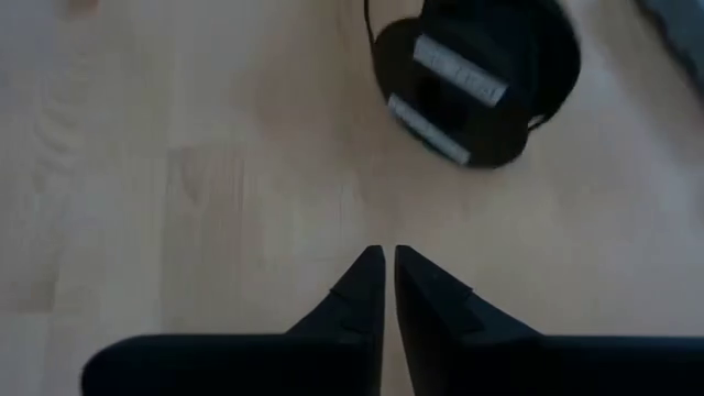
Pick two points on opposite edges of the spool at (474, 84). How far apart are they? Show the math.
True size ≈ 7.4 cm
Endpoints: (378, 84), (574, 84)
Size in the image = 574 − 378 = 196 px
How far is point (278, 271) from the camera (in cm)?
14.9
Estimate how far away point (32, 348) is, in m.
0.14
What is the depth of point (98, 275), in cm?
14.8
